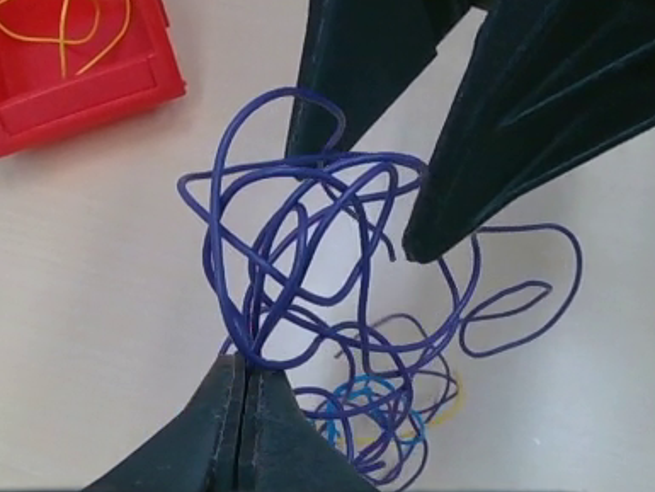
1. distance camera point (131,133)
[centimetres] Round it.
41 centimetres or so.
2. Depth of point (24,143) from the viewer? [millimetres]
It's about 376 millimetres away.
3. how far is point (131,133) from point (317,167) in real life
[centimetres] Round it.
They're about 26 centimetres apart.
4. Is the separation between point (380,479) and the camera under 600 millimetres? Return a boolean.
true
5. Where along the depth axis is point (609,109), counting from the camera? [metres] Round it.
I'd estimate 0.17 metres.
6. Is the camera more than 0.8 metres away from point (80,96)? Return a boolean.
false
